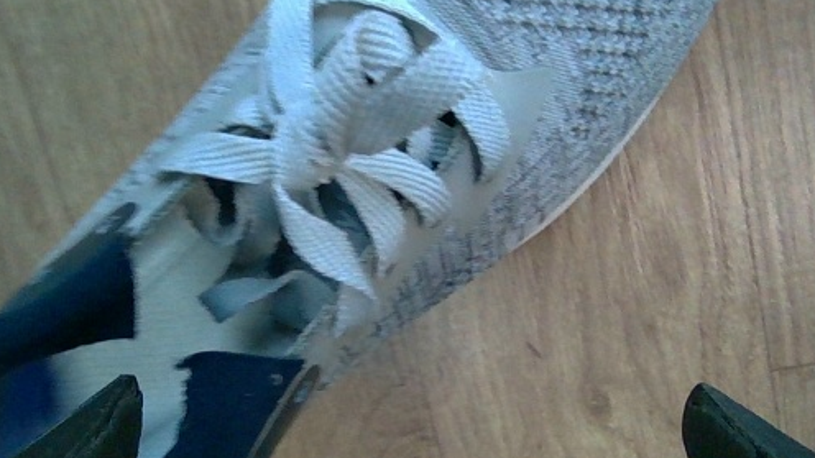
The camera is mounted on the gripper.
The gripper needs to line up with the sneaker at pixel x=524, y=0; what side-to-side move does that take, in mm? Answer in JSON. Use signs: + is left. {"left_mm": -24}
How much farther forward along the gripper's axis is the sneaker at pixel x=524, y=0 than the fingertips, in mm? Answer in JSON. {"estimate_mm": 61}
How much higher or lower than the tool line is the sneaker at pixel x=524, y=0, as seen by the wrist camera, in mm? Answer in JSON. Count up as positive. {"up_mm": 49}
